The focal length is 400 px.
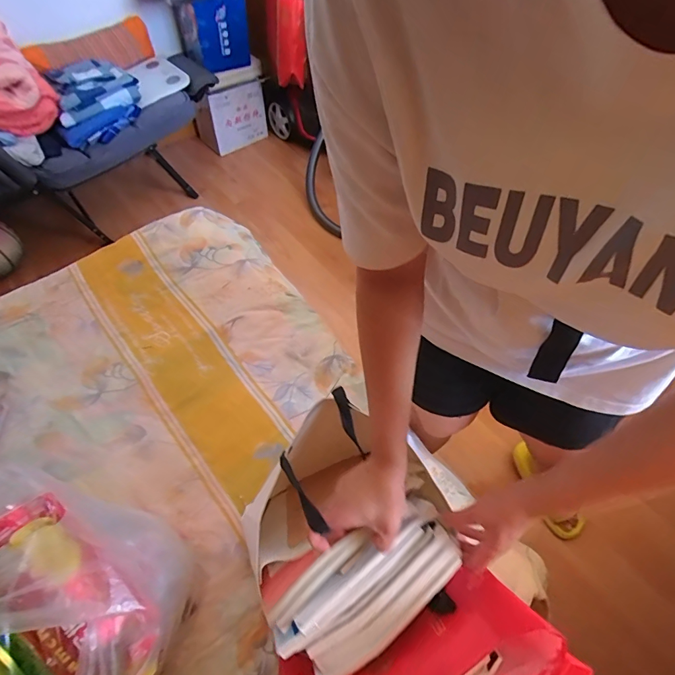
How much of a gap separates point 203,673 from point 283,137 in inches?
86.48

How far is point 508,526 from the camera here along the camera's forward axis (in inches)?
17.07

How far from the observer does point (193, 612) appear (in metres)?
0.64

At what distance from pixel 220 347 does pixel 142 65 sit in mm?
1395

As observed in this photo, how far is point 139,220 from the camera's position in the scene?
193.6 centimetres

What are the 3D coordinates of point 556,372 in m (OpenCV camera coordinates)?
(0.252, 0.040, 0.460)

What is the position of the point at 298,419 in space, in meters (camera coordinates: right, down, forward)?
(-0.081, 0.169, 0.829)

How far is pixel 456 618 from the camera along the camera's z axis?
0.46 m

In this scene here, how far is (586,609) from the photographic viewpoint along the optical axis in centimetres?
112.8

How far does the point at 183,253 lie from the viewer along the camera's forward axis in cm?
103.7

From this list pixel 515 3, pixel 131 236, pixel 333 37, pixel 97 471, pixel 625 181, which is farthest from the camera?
pixel 131 236

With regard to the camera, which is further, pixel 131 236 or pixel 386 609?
pixel 131 236

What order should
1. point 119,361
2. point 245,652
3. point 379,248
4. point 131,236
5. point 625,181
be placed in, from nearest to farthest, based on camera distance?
1. point 625,181
2. point 379,248
3. point 245,652
4. point 119,361
5. point 131,236

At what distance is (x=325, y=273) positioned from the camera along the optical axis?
172.7 cm

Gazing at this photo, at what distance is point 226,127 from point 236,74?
26.6 cm

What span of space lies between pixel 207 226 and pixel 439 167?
3.192 ft

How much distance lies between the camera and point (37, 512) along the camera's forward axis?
458mm

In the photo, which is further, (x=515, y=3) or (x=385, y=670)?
(x=385, y=670)

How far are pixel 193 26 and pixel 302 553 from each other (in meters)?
2.06

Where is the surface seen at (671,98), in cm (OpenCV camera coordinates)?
(13.8, -9.8, 16.5)

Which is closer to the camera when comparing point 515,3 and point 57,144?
point 515,3

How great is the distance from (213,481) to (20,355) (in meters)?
0.53

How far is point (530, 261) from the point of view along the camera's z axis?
0.27 meters
